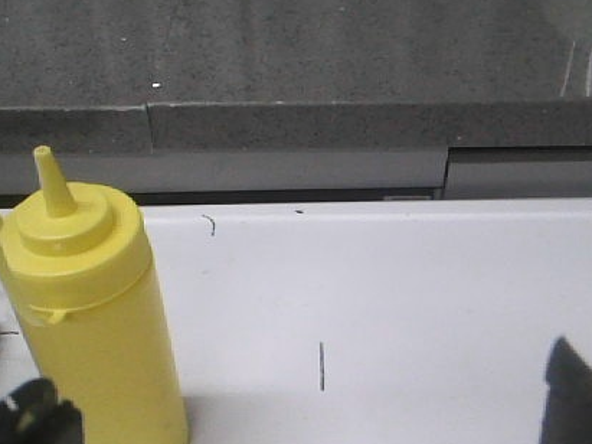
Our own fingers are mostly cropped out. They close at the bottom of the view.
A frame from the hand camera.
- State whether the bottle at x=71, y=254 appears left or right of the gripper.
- Left.
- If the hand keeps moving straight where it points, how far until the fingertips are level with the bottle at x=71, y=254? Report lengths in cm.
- 16.1cm.
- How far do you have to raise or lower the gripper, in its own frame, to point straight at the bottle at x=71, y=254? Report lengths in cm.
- Down: 3.7cm.
